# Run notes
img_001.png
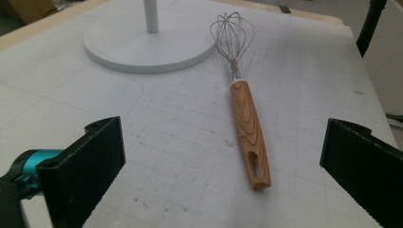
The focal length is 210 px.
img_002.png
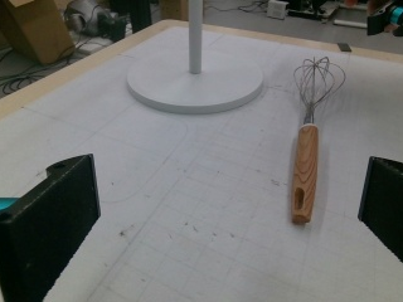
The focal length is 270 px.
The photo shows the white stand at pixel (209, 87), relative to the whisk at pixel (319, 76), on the left.
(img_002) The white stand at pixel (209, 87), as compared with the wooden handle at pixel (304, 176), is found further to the left in the image.
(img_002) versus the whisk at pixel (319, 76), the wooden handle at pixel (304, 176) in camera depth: closer
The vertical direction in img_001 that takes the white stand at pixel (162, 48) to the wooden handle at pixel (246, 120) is down.
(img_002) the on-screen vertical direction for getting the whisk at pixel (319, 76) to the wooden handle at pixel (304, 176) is down
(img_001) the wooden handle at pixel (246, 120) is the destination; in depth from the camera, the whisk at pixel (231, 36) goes closer
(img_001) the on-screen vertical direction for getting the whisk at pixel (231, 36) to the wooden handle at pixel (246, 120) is down
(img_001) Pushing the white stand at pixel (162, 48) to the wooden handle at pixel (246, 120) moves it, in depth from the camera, closer
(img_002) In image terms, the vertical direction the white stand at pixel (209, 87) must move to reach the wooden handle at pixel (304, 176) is down.
